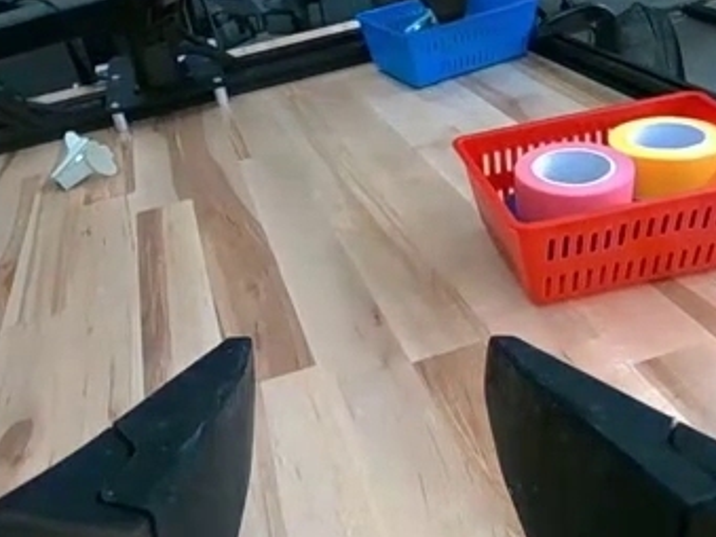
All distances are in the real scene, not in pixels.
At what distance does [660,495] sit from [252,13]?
11.355ft

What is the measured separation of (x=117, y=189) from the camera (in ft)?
1.843

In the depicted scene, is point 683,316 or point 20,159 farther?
point 20,159

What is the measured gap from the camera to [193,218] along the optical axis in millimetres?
498

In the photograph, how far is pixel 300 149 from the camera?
57.9 centimetres

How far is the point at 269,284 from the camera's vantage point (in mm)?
413

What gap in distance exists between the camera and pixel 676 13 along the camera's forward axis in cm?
346.6

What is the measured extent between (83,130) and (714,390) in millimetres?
621

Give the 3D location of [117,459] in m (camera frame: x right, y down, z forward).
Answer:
(-0.024, 0.019, 0.067)

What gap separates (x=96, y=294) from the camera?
1.412ft

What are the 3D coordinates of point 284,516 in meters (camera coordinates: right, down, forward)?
(-0.030, 0.099, 0.275)

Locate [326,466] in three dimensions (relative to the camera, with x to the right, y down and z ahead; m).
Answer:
(-0.014, 0.084, 0.294)

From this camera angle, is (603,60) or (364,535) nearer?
(364,535)

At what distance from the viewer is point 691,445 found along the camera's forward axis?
73 millimetres

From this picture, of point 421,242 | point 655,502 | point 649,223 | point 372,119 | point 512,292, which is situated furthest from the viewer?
point 372,119

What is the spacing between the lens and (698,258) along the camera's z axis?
36.3 cm

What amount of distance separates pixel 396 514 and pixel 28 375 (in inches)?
8.85

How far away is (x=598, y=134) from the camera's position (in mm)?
421

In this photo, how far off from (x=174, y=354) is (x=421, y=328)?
13.4 cm

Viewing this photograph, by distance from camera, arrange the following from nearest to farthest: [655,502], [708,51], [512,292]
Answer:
[655,502] → [512,292] → [708,51]

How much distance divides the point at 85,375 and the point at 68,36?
32.70 inches

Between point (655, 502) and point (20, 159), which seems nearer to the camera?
point (655, 502)

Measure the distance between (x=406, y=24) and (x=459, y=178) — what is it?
11.75 inches
